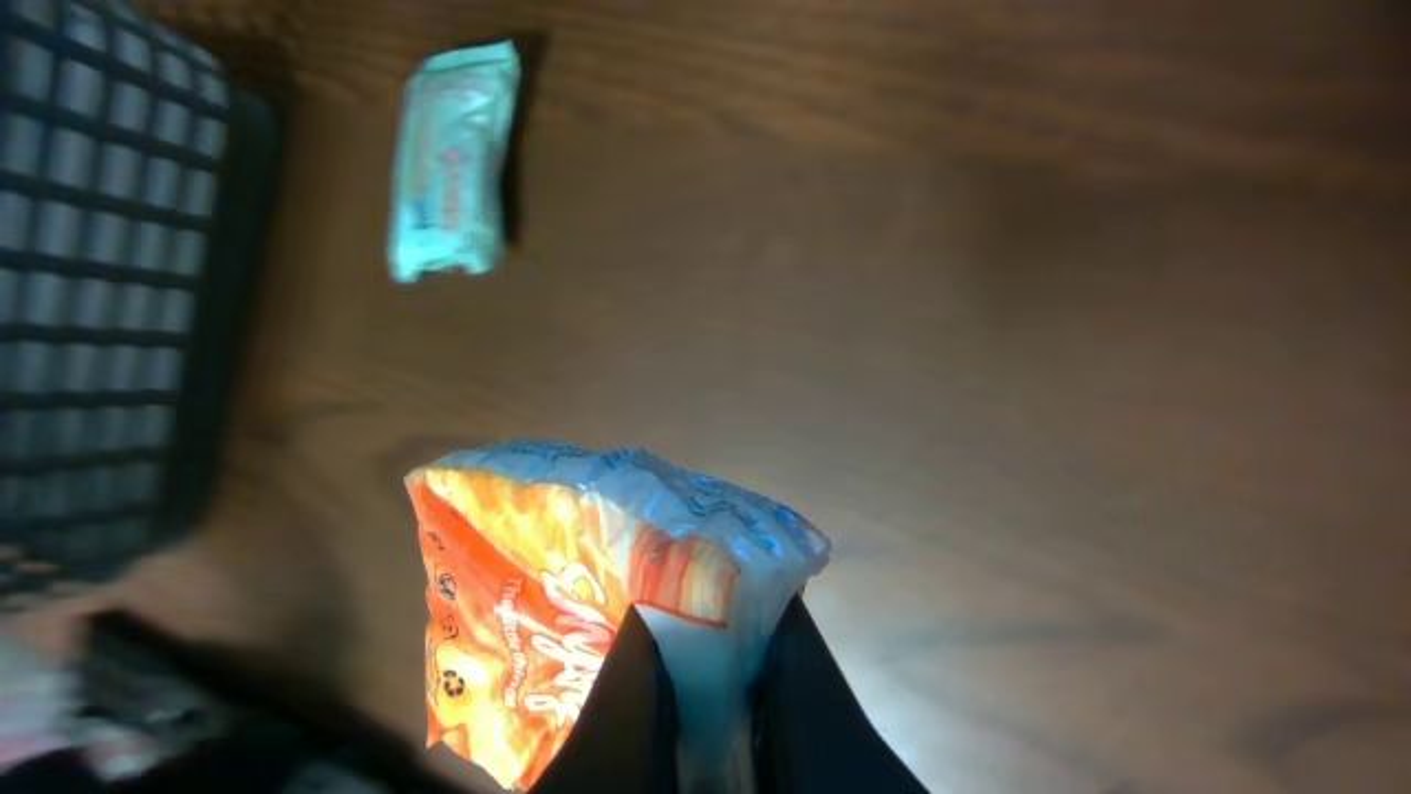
Measure the packet @ (457, 111) for me, longest side. Answer: 11.7 centimetres
From the camera's point of view, which is nearer: the packet @ (457, 111) or the snack bag @ (569, 532)? Answer: the snack bag
